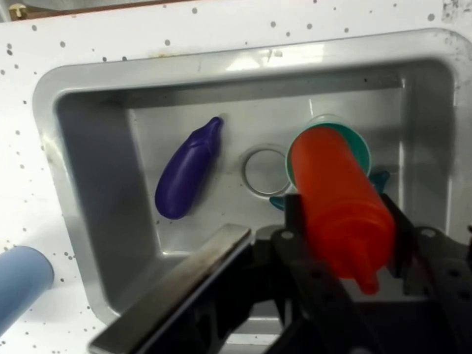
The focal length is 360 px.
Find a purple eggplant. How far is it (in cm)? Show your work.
Pixel: (187, 169)
Opposite edges: (163, 216), (216, 116)
Size in pixels = sqrt((216 - 163)^2 + (216 - 116)^2) = 113 px
True size: about 8.8 cm
Depth = focal length * true size / size in pixels = 360 * 8.8 / 113 = 28.0 cm
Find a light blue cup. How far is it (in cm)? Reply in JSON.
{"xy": [6, 295], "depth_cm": 22.3}
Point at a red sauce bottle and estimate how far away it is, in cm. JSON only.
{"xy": [342, 191], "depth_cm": 14.4}
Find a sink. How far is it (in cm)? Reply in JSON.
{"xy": [261, 60], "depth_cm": 19.1}
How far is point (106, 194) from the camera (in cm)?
26.3
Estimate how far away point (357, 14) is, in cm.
17.9
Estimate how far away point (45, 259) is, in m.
0.256
